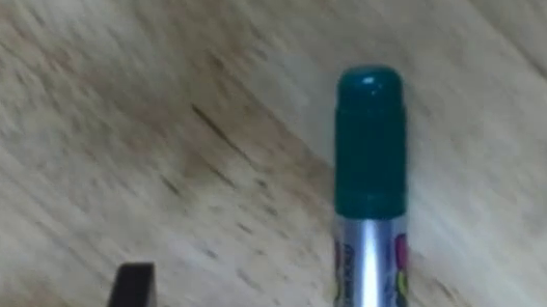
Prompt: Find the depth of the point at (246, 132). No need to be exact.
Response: 19 centimeters

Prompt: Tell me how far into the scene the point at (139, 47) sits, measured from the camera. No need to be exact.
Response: 18 centimeters

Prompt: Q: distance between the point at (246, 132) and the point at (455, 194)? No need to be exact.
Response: 5 centimeters

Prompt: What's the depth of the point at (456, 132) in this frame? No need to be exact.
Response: 19 centimeters

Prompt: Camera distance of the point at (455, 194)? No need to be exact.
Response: 19 centimeters

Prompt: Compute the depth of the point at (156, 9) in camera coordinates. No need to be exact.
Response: 18 centimeters

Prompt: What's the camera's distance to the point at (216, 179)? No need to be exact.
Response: 19 centimeters

